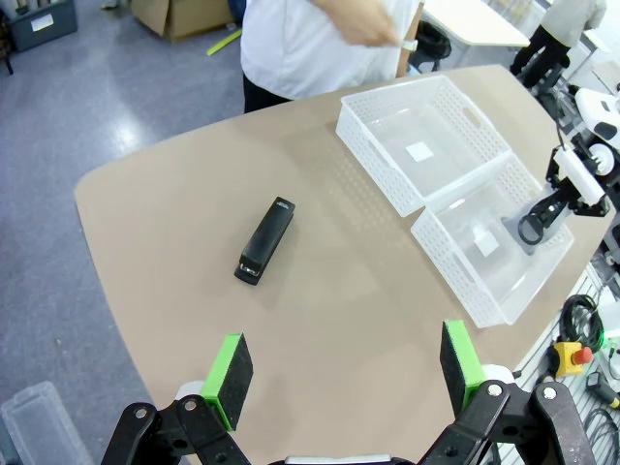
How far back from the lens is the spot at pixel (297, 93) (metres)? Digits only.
0.720

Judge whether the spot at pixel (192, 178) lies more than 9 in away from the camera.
yes

